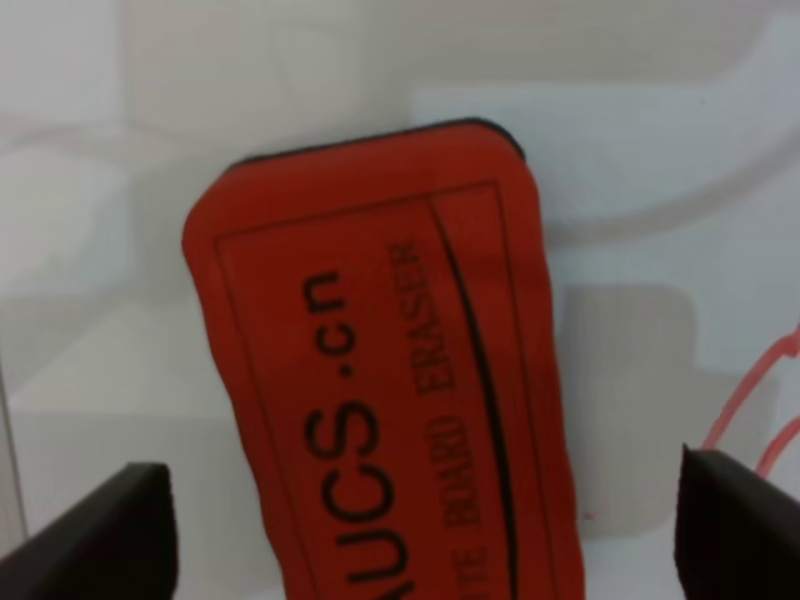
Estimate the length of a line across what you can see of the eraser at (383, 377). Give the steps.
True size: about 5.4 cm
Edge pixels: (230, 398), (555, 355)
Size in pixels = sqrt((555 - 230)^2 + (398 - 355)^2) = 328 px
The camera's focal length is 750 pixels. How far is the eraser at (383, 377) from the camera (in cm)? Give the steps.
Depth = focal length * true size / size in pixels = 750 * 5.4 / 328 = 12.3 cm
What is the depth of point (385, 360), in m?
0.12
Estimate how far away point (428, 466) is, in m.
0.13
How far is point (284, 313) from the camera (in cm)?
11.8
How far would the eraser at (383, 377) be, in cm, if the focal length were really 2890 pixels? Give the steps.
Depth = focal length * true size / size in pixels = 2890 * 5.4 / 328 = 47.6 cm
